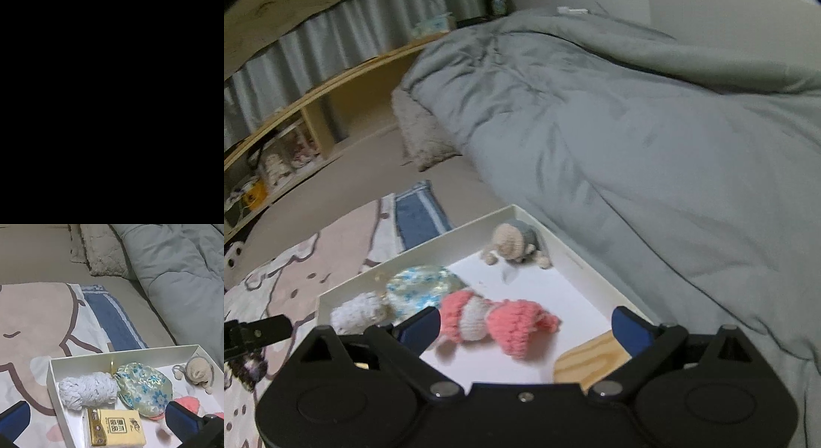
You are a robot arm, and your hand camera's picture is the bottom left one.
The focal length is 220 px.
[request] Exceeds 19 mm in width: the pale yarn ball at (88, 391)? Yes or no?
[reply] Yes.
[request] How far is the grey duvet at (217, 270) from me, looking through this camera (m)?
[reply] Roughly 0.525 m from the viewpoint.
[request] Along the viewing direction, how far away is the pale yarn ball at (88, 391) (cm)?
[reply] About 27.8 cm from the camera.
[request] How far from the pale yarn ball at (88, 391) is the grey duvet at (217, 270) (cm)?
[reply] My estimate is 51.3 cm.
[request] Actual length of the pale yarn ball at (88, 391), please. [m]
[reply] around 0.080 m
